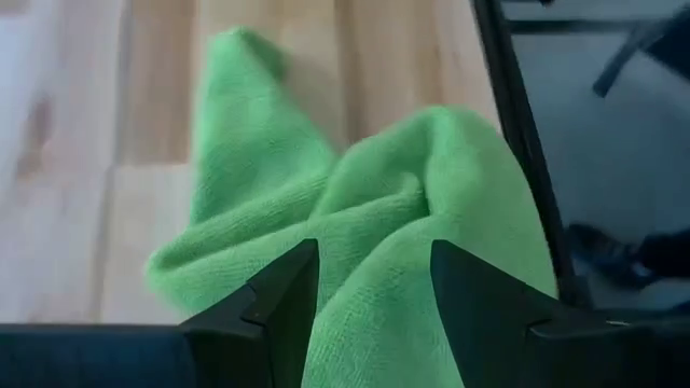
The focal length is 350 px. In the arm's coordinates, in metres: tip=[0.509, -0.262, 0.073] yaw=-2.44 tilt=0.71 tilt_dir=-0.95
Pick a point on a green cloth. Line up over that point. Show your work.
Green cloth: at (425, 183)
Spot straight below the gripper: (371, 268)
Gap right in the picture ≈ 0.026 m
Gap up in the picture ≈ 0.038 m
Picture right, in the arm's axes = (cos(yaw), sin(yaw)) = (cos(-2.44), sin(-2.44)) = (-0.764, -0.645)
Picture up, in the arm's axes = (-sin(yaw), cos(yaw)) = (0.645, -0.764)
Move = gap right × picture right + gap up × picture up = 0.026 × (-0.764, -0.645) + 0.038 × (0.645, -0.764) = (0.005, -0.046) m
New position = tip + move = (0.509, -0.262) + (0.005, -0.046) = (0.514, -0.308) m
Length of the move = √(0.005² + (-0.046)²) = 0.046 m
Lined up before moving (within 0.02 m)? 0.046 ≥ 0.02, so no
